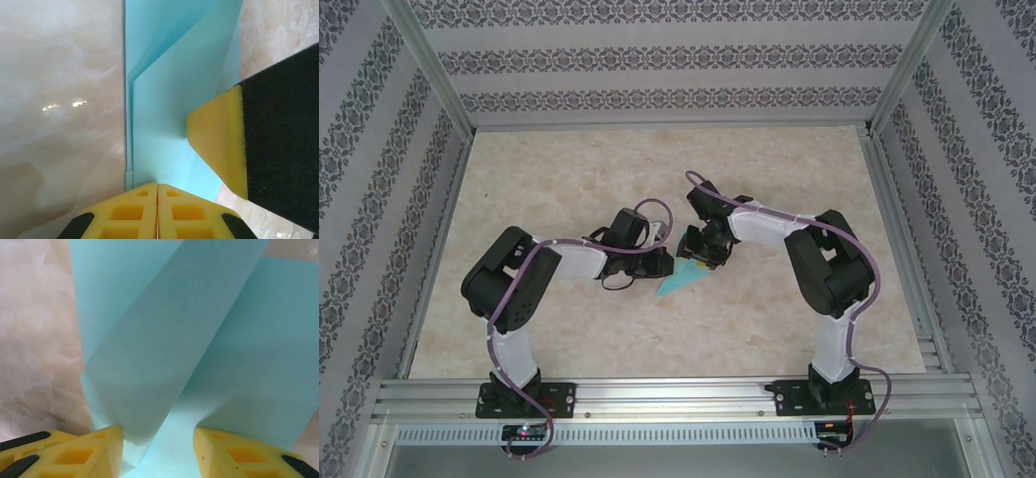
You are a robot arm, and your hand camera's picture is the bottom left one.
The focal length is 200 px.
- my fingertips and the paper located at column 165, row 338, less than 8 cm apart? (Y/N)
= Y
